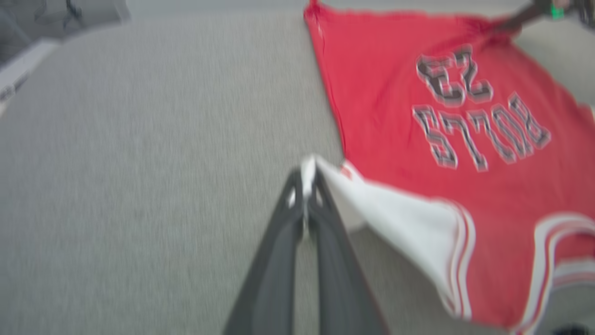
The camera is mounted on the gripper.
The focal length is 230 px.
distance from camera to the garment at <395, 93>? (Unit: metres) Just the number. 0.237
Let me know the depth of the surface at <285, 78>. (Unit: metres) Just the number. 0.255
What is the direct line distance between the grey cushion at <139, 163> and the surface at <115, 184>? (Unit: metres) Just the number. 0.025
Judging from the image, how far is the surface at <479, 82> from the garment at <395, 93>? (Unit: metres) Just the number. 0.108
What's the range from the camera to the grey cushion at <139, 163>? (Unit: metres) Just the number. 0.195
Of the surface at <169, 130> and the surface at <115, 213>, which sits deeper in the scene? surface at <169, 130>
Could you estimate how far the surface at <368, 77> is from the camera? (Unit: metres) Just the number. 0.250
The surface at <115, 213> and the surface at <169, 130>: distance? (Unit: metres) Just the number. 0.083
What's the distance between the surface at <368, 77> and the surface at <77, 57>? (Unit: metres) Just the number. 0.362
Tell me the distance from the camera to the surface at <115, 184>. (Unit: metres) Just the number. 0.184
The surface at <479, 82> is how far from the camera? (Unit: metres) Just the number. 0.253
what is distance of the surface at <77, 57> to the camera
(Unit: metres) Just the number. 0.275
